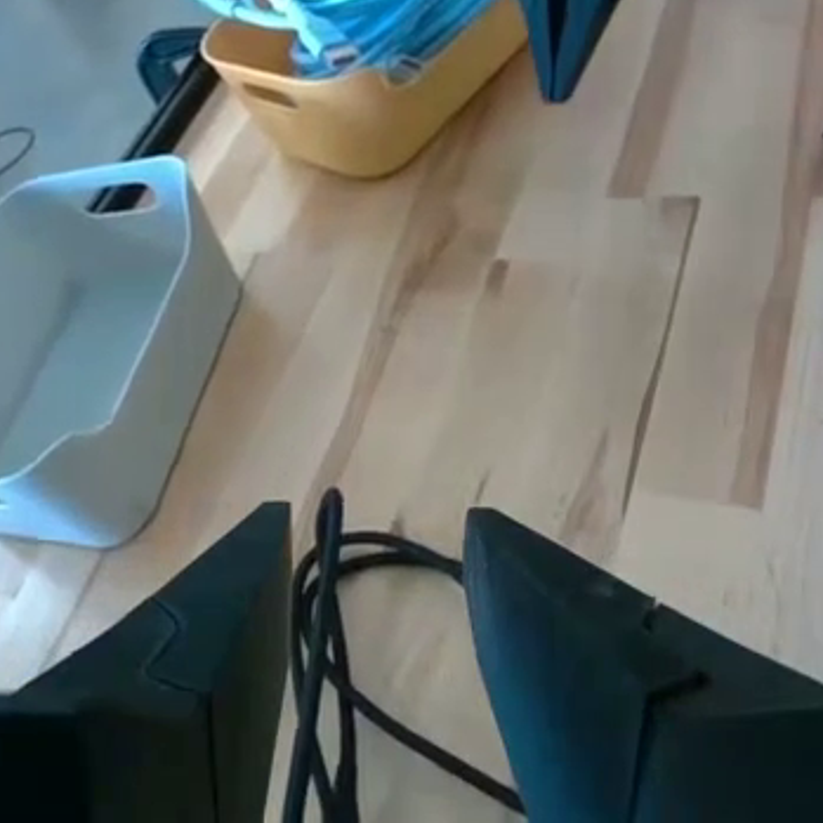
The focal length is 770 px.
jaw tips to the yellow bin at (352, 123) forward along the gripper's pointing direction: 34 cm.
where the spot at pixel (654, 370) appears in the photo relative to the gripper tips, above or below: Above.
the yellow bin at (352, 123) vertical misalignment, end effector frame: Up: 6 cm.
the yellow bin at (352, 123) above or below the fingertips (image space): Above.
